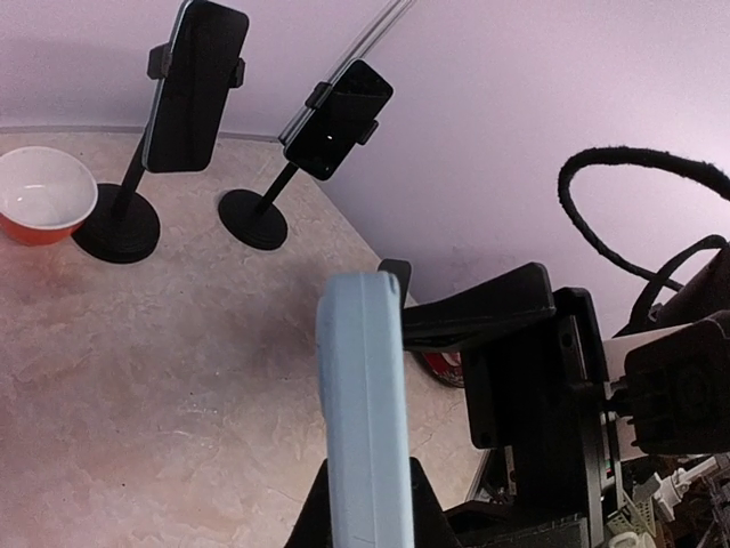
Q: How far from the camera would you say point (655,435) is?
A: Approximately 3.5 inches.
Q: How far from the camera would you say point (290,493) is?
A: Approximately 13.1 inches.
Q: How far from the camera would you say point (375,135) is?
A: Approximately 32.0 inches.
